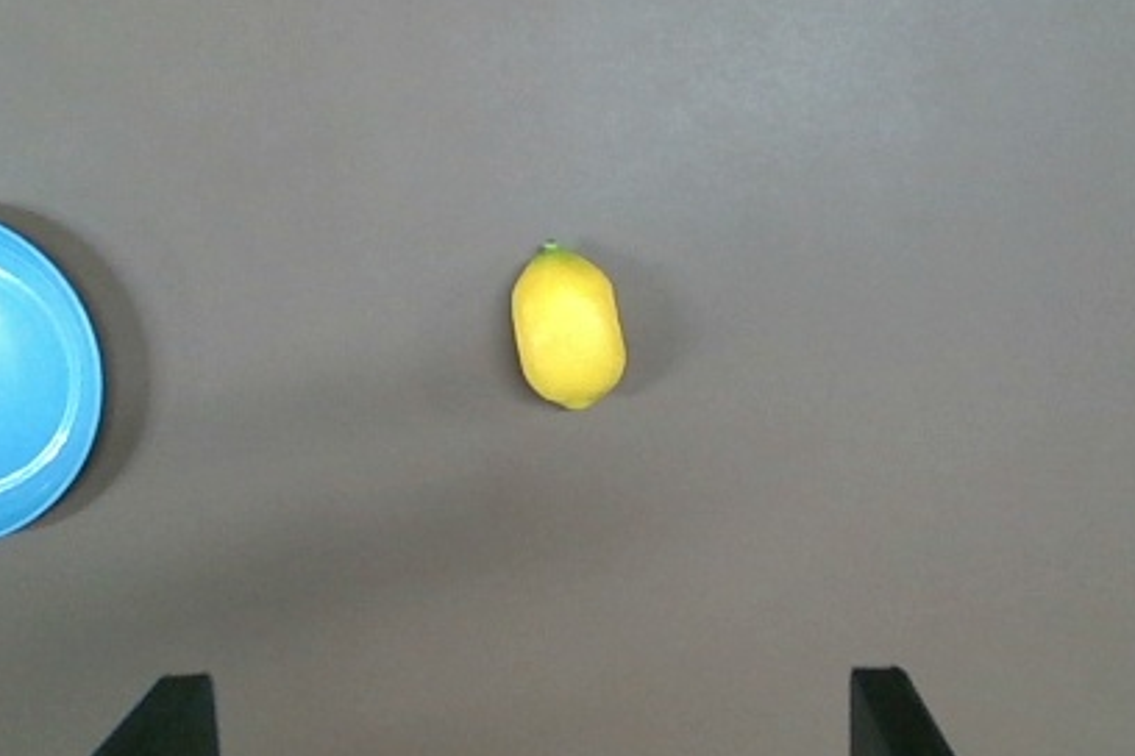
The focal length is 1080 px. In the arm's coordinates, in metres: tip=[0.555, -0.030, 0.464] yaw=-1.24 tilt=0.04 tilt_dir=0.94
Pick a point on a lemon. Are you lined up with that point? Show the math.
Lemon: pixel (566, 315)
Going straight down, the gripper lands at: (595, 339)
Error right in the image ≈ -0.016 m
Error up in the image ≈ 0.013 m
Image right, in the arm's axes = (cos(yaw), sin(yaw)) = (cos(-1.24), sin(-1.24)) = (0.325, -0.946)
Image up, in the arm's axes = (-sin(yaw), cos(yaw)) = (0.946, 0.325)
Move = error right × image right + error up × image up = -0.016 × (0.325, -0.946) + 0.013 × (0.946, 0.325) = (0.007, 0.019) m
Goal = tip + move = (0.555, -0.030) + (0.007, 0.019) = (0.562, -0.011) m
Length of the move = √(0.007² + 0.019²) = 0.02025 m
Lined up (within 0.02 m)? 0.02025 ≥ 0.02, so no
